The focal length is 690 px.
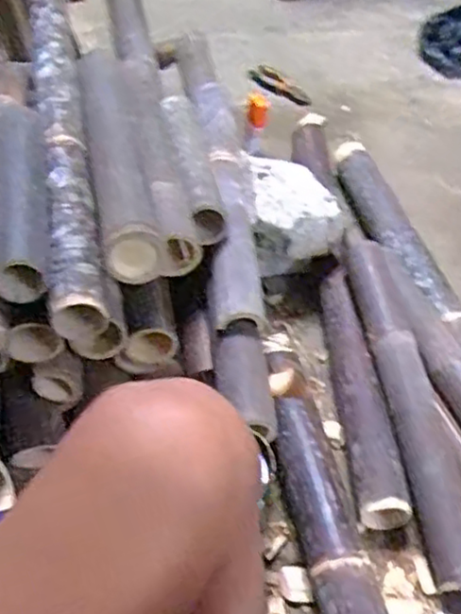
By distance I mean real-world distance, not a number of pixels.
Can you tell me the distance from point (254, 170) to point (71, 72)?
32.6 cm

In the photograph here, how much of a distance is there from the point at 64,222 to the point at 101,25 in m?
1.10

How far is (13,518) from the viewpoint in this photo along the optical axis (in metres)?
0.38

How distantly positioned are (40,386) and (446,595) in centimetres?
52.9

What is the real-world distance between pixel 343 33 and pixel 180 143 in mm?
898

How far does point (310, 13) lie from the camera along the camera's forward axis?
5.557ft

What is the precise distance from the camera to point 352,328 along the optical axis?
100.7 cm

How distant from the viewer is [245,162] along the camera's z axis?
1079 millimetres

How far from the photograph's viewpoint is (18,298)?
0.76 m

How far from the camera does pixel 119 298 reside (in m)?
0.81

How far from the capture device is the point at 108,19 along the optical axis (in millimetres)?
1735

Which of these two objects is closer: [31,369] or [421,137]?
[31,369]

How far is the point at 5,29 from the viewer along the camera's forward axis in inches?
53.99

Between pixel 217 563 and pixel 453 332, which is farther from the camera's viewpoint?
pixel 453 332

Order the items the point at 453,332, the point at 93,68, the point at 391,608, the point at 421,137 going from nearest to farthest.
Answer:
the point at 391,608 → the point at 453,332 → the point at 93,68 → the point at 421,137

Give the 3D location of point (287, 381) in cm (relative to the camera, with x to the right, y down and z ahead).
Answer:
(8.1, 10.5, 96.9)

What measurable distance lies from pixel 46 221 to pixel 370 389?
1.531ft

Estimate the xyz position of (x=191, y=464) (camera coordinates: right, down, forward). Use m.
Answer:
(-0.022, 0.087, 0.375)

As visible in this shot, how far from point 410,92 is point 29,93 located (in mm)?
813

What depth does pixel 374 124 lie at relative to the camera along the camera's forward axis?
1.42 metres

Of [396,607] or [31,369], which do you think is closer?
[396,607]

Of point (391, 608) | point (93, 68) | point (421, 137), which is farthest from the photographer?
point (421, 137)

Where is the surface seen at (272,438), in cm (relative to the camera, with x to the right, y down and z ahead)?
(5.1, 16.0, 83.0)
